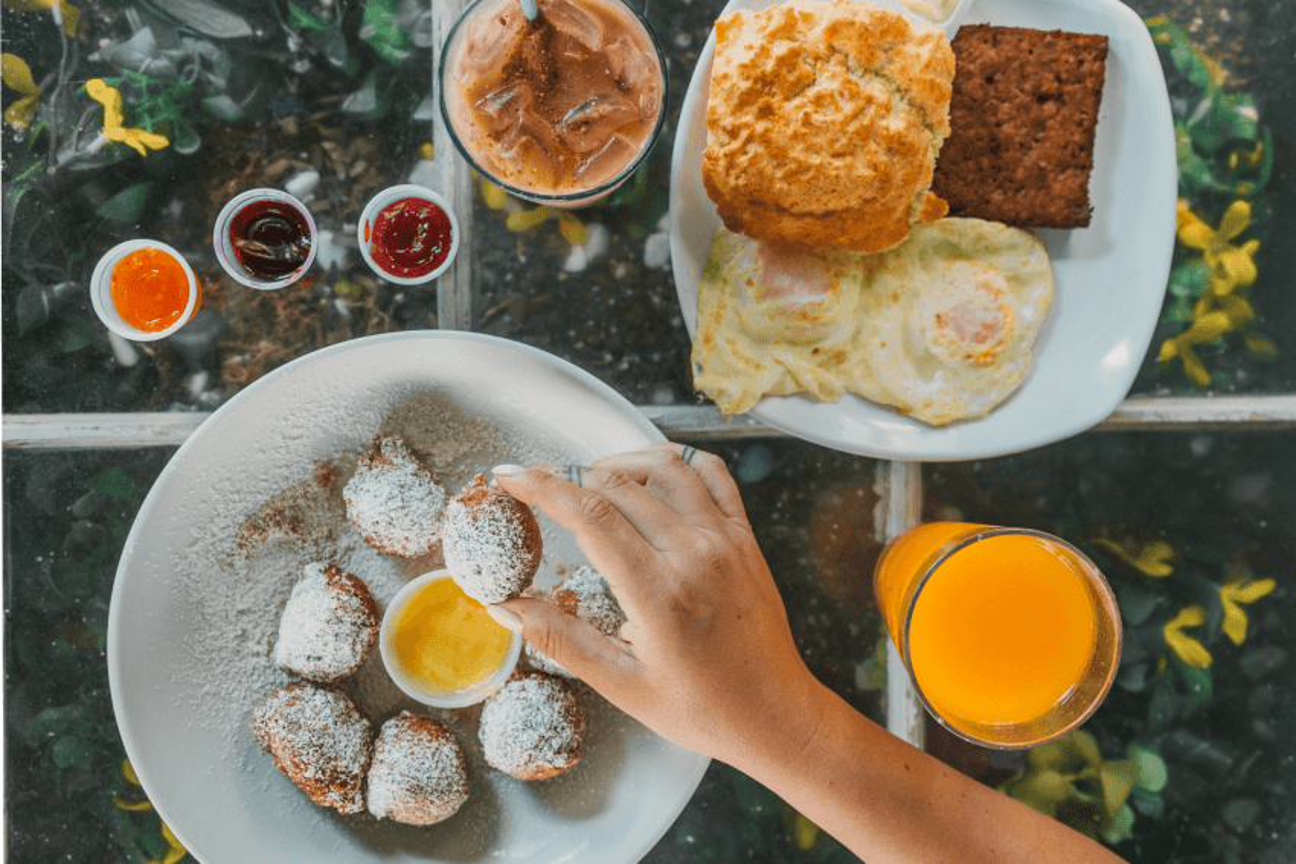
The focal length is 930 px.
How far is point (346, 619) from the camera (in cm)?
36.6
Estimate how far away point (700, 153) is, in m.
0.376
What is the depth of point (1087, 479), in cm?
43.1
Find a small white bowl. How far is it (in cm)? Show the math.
Location: (423, 688)
Edges: (383, 613), (488, 695)
Span in pixels = sqrt((488 - 383)^2 + (695 - 613)^2) = 133 px
True span ≈ 5.5 cm
Distance from the camera = focal length * true span / span in pixels = 930 * 5.5 / 133 = 38.5 cm
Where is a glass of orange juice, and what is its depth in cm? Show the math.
Location: (999, 630)
Edges: (886, 547), (1100, 703)
Span in pixels = sqrt((1100 - 886)^2 + (703 - 547)^2) = 265 px
True span ≈ 10.6 cm
Distance from the camera = focal length * true span / span in pixels = 930 * 10.6 / 265 = 37.2 cm
